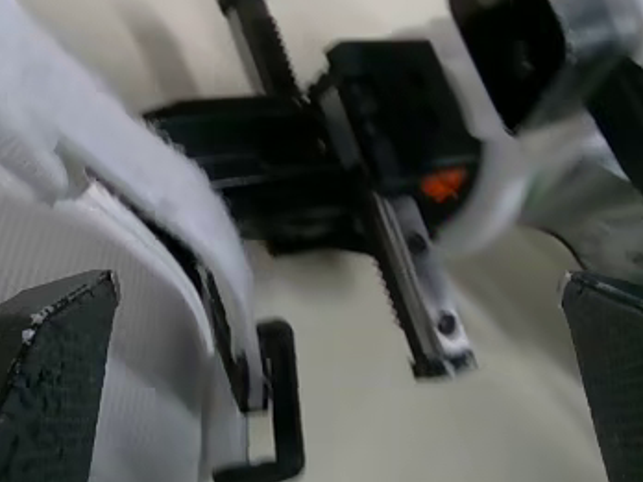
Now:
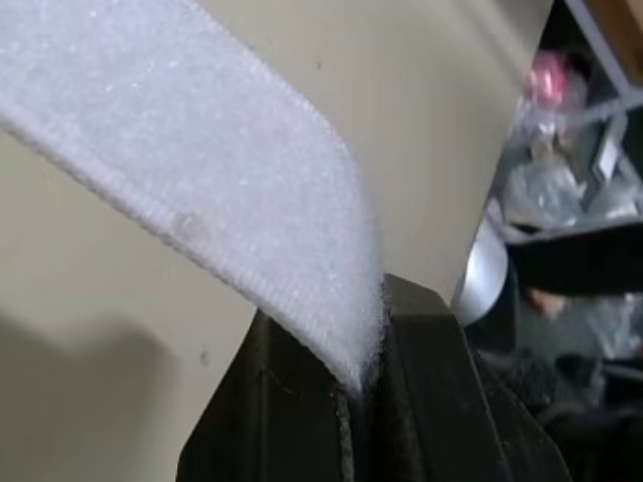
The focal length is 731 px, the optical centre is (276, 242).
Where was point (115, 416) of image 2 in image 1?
out of view
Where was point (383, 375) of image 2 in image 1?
on the gripper
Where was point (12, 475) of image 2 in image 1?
out of view
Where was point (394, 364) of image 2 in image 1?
on the gripper
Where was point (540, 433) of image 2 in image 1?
on the gripper
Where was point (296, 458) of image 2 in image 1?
on the gripper
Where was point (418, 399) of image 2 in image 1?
on the gripper
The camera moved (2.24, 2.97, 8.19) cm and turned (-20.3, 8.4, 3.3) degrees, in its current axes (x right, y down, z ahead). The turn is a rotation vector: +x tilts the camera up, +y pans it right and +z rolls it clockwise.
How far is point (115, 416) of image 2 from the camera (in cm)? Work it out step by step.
In image 1: out of view, so can't triangulate
Depth by eye ≈ 11.7 cm
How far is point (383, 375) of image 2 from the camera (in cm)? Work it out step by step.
In image 1: it moves with the camera, so can't triangulate
Depth by eye ≈ 6.9 cm
